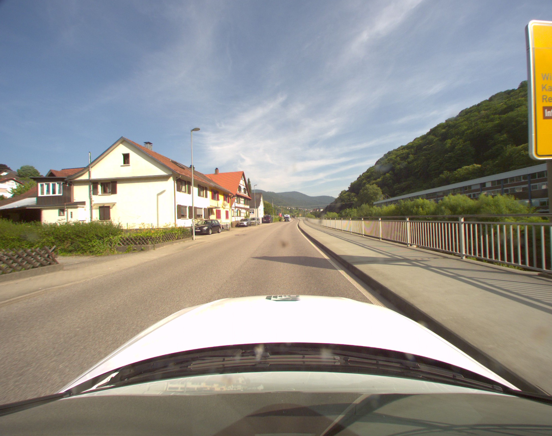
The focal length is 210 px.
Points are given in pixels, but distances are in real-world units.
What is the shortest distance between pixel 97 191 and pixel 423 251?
25309mm

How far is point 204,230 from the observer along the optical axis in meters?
18.9

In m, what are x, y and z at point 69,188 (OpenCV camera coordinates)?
(-19.96, -2.65, 19.61)

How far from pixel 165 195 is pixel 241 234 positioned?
7.90 meters

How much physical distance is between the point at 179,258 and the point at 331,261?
19.7 ft

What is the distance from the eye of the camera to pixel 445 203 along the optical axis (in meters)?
44.4

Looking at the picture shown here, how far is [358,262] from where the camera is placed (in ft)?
20.1

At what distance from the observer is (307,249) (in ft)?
33.0

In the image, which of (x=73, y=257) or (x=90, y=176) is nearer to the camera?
(x=73, y=257)

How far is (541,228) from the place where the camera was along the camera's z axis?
84.0 ft

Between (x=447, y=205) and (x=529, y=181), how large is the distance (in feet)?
80.4

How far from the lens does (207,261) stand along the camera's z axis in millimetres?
7592

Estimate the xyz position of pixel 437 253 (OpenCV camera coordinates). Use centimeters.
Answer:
(504, 116, 658)

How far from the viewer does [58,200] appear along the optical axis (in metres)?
19.6

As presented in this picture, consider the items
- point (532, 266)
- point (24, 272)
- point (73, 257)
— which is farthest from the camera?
point (73, 257)

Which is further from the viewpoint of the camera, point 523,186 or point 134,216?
point 523,186

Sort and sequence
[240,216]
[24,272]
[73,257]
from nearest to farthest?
[24,272] < [73,257] < [240,216]

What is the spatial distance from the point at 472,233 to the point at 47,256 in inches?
463

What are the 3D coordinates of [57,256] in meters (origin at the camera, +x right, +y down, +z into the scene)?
(-6.68, 1.18, 6.21)

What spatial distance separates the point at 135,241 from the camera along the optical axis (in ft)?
33.8

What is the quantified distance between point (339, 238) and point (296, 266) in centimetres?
676

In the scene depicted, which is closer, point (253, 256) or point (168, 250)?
point (253, 256)

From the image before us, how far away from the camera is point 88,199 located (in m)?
19.4
